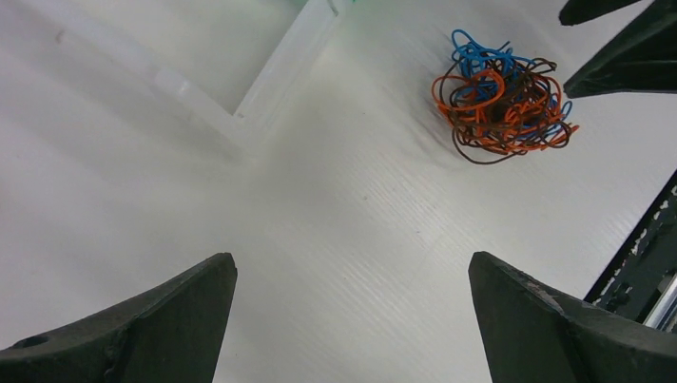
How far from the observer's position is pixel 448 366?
292 mm

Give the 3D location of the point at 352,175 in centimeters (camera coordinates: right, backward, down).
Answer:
(1.0, -29.0, -1.1)

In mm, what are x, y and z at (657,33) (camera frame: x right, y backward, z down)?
(147, -184, -73)

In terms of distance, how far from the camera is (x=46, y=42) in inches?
10.34

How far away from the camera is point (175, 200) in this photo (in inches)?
10.57

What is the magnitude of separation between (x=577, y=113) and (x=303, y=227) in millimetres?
238

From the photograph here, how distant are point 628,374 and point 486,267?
2.62 inches

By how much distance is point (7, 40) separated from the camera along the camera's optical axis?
25.9 cm

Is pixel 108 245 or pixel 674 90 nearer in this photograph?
pixel 674 90

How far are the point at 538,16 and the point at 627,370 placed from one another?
33.5 cm

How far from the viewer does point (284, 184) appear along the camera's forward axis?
28.1cm

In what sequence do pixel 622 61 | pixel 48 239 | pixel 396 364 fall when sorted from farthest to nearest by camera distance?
1. pixel 396 364
2. pixel 48 239
3. pixel 622 61

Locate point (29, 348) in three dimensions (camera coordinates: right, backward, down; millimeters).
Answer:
(-51, -69, 26)

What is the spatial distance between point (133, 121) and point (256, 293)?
135 millimetres

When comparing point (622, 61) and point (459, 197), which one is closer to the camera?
point (622, 61)

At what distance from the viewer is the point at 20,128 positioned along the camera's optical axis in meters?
0.26

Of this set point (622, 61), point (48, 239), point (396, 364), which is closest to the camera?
point (622, 61)

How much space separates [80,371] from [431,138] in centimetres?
26.9

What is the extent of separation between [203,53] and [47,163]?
11.7cm

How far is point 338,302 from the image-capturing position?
0.28 meters

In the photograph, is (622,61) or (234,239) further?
(234,239)

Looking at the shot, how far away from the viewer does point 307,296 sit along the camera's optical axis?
0.912ft

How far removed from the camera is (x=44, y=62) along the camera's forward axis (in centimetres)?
26.2
